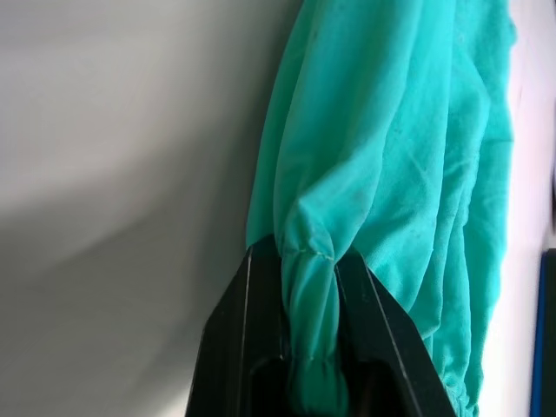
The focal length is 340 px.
Prompt: What distance separates the spot at (x=277, y=231) from the camera (cm)? Tell me briefly.
Response: Looks like 7.5 cm.

Prompt: I want to know how far the spot at (x=367, y=18) is from the spot at (x=277, y=231). Give it in cm. Tell me briefly.
Response: Looks like 6.0 cm.

Prompt: closest to cam between the spot at (x=470, y=141) and the spot at (x=367, y=18)? Answer in a sentence.
Response: I'd say the spot at (x=367, y=18).

Prompt: What distance separates the spot at (x=220, y=18) from the camera (cm)? Answer in a sentence.
Response: The depth is 9.1 cm.

